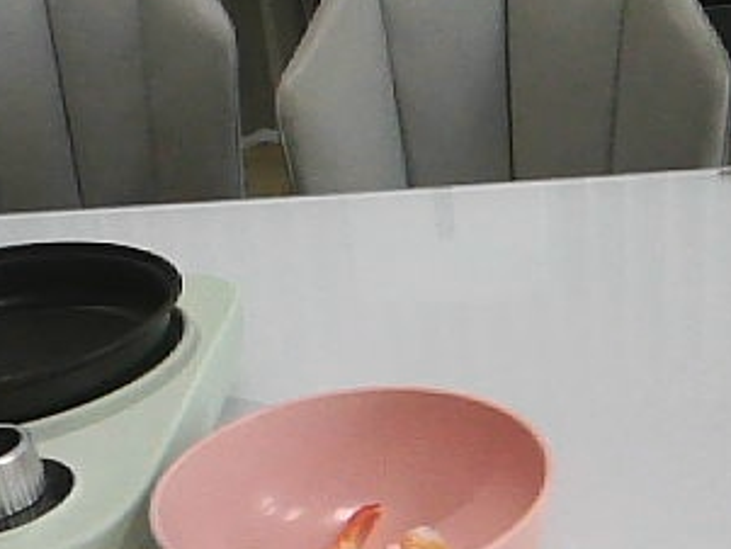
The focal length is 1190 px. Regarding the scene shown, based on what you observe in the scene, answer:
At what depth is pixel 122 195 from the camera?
182.7 cm

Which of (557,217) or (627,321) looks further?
(557,217)

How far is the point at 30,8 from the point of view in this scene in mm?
1780

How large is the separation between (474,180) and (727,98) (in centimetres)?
30.1

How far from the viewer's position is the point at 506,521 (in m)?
0.410

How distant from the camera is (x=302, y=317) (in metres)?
0.693

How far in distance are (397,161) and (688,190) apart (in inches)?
21.16

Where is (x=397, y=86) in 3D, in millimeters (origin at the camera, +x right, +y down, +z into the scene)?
(36, -205, 1333)

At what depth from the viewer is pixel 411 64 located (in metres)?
1.333

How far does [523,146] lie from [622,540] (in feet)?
3.068

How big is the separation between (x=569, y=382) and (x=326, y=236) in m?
0.288

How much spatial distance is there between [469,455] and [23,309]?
0.247 meters

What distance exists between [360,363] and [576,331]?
0.117 meters

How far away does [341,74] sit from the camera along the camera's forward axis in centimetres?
130.3

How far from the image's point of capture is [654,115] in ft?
4.068

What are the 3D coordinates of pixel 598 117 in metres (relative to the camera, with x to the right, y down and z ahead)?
(0.253, -0.170, 1.297)

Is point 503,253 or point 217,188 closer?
point 503,253

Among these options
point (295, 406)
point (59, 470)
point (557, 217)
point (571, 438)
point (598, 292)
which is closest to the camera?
point (59, 470)

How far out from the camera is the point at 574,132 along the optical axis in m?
1.313

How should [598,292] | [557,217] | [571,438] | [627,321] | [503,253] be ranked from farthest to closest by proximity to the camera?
[557,217] > [503,253] > [598,292] > [627,321] > [571,438]

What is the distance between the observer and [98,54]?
177.9cm

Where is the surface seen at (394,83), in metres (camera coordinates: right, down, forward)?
(0.033, -0.208, 1.333)

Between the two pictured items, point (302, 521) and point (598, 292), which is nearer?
point (302, 521)
